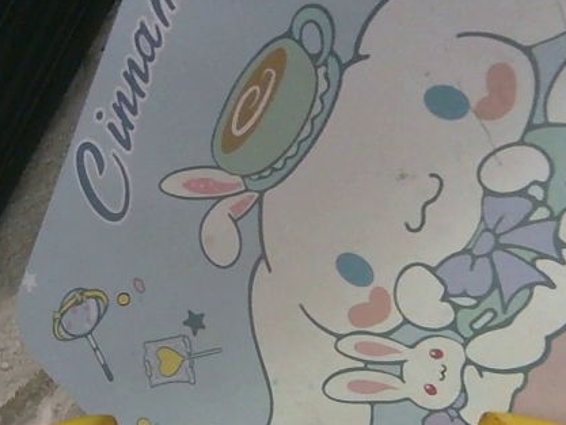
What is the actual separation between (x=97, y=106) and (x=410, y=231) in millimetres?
85

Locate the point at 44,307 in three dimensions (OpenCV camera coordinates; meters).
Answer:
(-0.066, 0.026, 0.146)

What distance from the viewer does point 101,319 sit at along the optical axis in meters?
0.13

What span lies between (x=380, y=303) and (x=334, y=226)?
0.02m

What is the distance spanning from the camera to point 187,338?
120 millimetres

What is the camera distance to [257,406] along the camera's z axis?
111 millimetres

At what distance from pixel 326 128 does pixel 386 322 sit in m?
0.04

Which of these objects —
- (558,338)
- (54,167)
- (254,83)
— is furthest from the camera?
(54,167)

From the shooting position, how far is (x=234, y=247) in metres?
0.12

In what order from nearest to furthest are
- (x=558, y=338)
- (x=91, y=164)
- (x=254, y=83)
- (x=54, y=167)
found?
(x=558, y=338)
(x=254, y=83)
(x=91, y=164)
(x=54, y=167)

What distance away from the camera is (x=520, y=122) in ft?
0.29

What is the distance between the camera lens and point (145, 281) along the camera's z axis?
0.417 feet

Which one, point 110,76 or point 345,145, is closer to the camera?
point 345,145

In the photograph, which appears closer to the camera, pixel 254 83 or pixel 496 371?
pixel 496 371

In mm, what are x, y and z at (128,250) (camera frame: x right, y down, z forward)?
(-38, 9, 130)

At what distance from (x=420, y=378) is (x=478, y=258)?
0.079 ft

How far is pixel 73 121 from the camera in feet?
0.82

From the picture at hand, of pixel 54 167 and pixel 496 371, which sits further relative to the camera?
pixel 54 167

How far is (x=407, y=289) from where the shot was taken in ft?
0.31

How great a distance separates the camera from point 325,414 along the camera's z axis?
103 millimetres

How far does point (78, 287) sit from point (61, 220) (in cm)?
1.8

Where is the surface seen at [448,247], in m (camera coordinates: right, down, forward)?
(0.029, 0.006, 0.093)
